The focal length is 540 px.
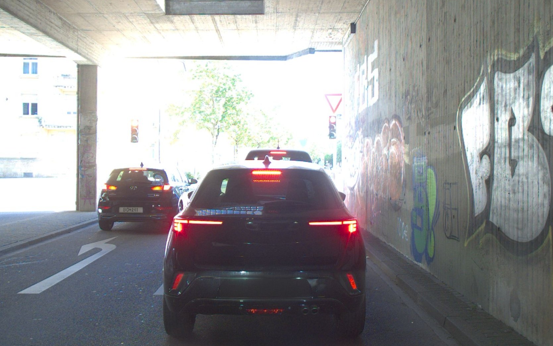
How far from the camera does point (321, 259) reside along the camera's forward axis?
4.29 meters

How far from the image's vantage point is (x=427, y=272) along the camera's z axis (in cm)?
720

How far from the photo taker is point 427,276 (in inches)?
277

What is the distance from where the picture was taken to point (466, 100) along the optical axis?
19.7 feet

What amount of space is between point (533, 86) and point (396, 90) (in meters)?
4.90

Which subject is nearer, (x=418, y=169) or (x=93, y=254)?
(x=418, y=169)

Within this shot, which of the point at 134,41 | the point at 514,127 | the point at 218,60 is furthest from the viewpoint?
the point at 218,60

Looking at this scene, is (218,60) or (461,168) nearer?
(461,168)

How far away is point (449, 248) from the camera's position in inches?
259

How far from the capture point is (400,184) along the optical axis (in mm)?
9032

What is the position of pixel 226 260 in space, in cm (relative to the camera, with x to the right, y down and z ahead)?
(-40, 66, 432)

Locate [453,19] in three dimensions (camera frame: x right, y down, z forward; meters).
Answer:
(2.15, -1.78, 6.41)

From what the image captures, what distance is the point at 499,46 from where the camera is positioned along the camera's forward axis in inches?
202

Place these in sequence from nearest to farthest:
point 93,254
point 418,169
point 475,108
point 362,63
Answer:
point 475,108
point 418,169
point 93,254
point 362,63

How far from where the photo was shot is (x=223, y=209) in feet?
14.3

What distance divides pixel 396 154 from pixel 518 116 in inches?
181

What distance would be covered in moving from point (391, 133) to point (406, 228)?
1.88 meters

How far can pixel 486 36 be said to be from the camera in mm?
5418

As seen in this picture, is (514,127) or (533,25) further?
(514,127)

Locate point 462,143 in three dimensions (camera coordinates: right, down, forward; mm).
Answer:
(2146, -324, 6128)

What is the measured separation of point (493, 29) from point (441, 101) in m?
1.68

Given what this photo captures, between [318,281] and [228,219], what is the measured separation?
2.84ft

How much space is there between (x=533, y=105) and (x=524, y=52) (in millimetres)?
499
